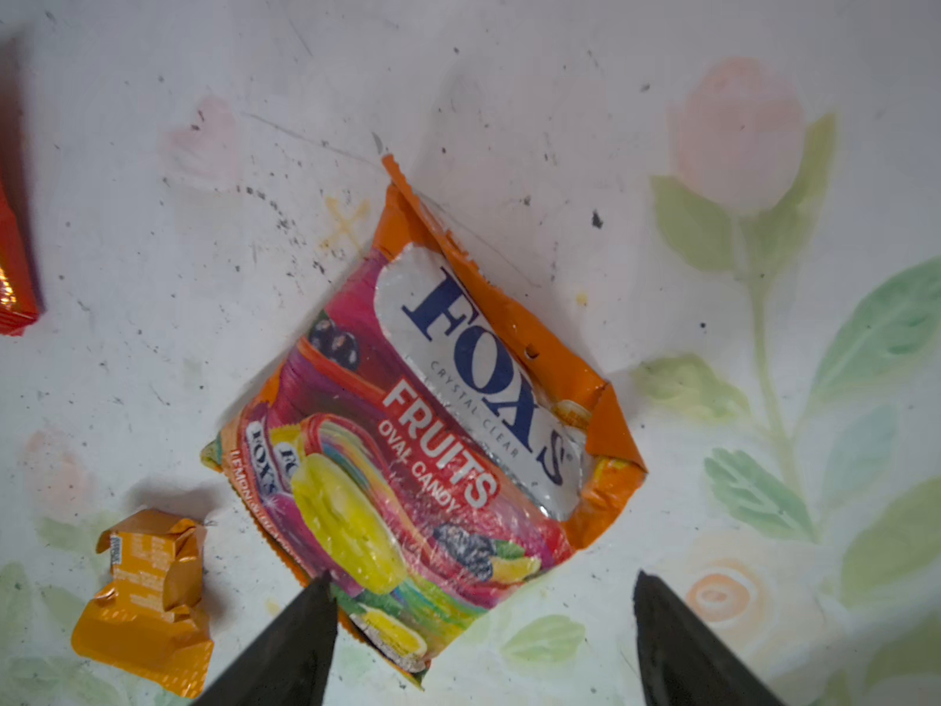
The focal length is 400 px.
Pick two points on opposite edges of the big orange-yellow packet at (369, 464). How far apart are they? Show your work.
True size ≈ 12.8 cm
Edges: (279, 552), (528, 312)
Apparent size = sqrt((528 - 279)^2 + (552 - 312)^2) = 346 px
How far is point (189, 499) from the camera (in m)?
0.192
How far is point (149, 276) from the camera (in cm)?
17.3
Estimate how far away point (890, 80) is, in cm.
12.3
